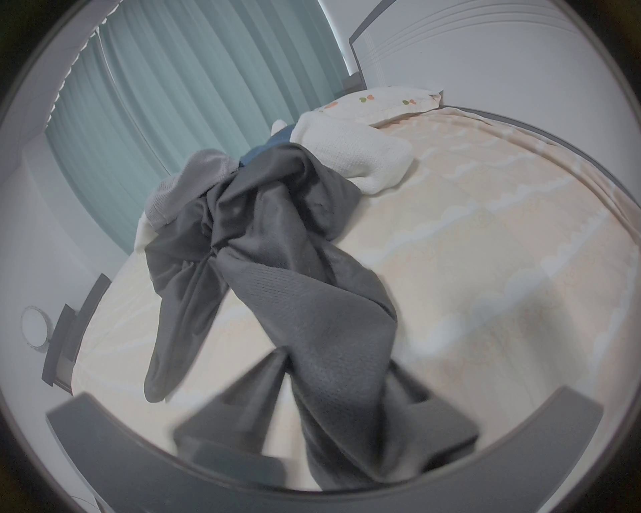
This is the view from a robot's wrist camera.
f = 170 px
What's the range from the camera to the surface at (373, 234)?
15.0 cm

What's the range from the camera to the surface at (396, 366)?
7.7 cm

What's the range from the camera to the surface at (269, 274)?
10.0 cm

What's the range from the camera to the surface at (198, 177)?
20.3 cm

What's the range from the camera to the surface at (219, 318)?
15.4 cm

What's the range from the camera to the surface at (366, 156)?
16.4 cm

